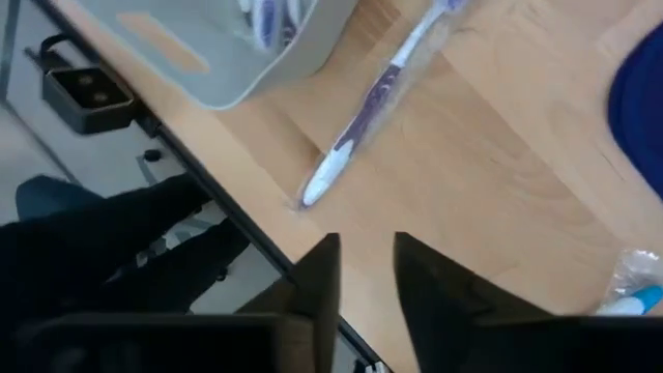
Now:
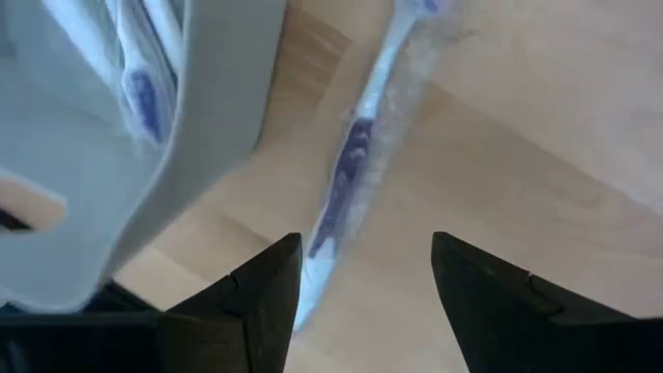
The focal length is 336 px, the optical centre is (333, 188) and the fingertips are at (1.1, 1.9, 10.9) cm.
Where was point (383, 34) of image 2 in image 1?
[421, 15]
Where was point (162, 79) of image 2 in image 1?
[280, 5]
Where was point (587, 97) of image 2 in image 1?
[529, 86]
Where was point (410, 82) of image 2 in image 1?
[428, 50]
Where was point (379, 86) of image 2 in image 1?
[411, 47]
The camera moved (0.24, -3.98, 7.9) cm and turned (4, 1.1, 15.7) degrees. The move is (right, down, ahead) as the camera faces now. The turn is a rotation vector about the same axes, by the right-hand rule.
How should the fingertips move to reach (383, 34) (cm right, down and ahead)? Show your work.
Same point in image 1: (421, 15)
Lens distortion: small
Corrected for the turn = (421, 15) rotated by (-4, -1.1, -15.7) degrees = (366, 28)
Disparity in x = 366 - 383 = -17 px
Pixels from centre = 366 - 333 = 33 px
Depth = (focal length * move right - pixels from centre * move ahead) / disparity = (336 * 0.24 - 33 * 7.9) / (-17) = (80.64 - 260.7) / (-17) = -180.06 / (-17) = 10.6 cm
Right of the camera = (x - centre x) * depth / focal length = (383 - 333) * 10.6 / 336 = 1.6 cm
Down from the camera = (y - centre y) * depth / focal length = (34 - 188) * 10.6 / 336 = -4.9 cm
Offset = (right, down, depth) - fingertips = (1.6, -4.9, 10.6) - (1.1, 1.9, 10.9) = (0.5, -6.8, -0.3) cm
Between the fingers? no
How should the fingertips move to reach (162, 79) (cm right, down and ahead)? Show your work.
Same point in image 1: (280, 5)
Lens distortion: small
Corrected for the turn = (280, 5) rotated by (-4, -1.1, -15.7) degrees = (232, 54)
Disparity in x = 232 - 162 = 70 px
Pixels from centre = 232 - 333 = -101 px
Depth = (focal length * move right - pixels from centre * move ahead) / disparity = (336 * 0.24 - (-101) * 7.9) / 70 = (80.64 - (-797.9)) / 70 = 878.54 / 70 = 12.6 cm
Right of the camera = (x - centre x) * depth / focal length = (162 - 333) * 12.6 / 336 = -6.4 cm
Down from the camera = (y - centre y) * depth / focal length = (79 - 188) * 12.6 / 336 = -4.1 cm
Offset = (right, down, depth) - fingertips = (-6.4, -4.1, 12.6) - (1.1, 1.9, 10.9) = (-7.5, -6.0, 1.7) cm
Between the fingers? no
